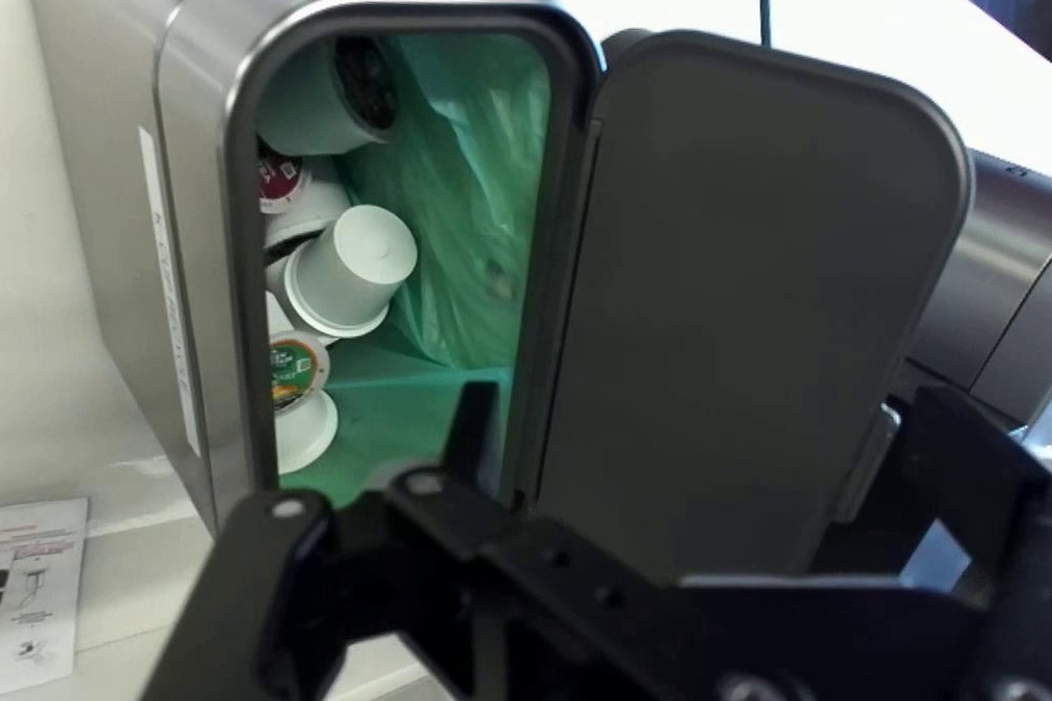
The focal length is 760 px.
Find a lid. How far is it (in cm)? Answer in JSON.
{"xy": [781, 185], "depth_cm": 21.9}
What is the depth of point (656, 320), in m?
0.258
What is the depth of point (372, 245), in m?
0.320
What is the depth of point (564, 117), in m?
0.246
